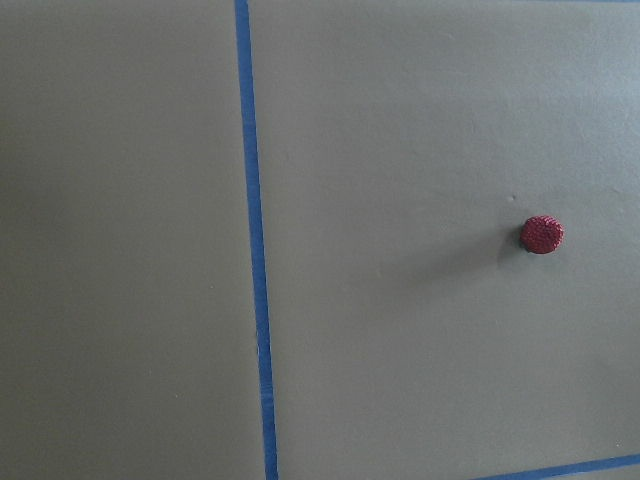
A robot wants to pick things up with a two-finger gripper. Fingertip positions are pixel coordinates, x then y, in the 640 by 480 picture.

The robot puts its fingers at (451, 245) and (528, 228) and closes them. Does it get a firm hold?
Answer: No

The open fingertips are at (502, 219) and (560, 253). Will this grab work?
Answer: Yes

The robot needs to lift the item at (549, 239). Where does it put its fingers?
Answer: [[493, 231], [573, 235]]

